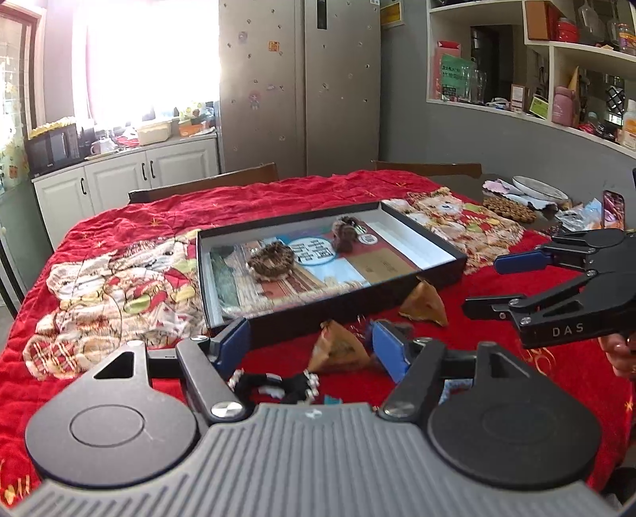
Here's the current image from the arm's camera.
The spot at (460,49) closer than the spot at (366,9)? (Y/N) -> Y
In terms of distance from the camera, does the spot at (111,57) exceed the spot at (216,13)? (Y/N) -> Y
Report the depth value at the spot at (267,153). -> 1476 mm
Depth of the spot at (439,275) from the viewer? -> 337 mm
How far away from the viewer does the spot at (474,215) sit? -> 561 mm
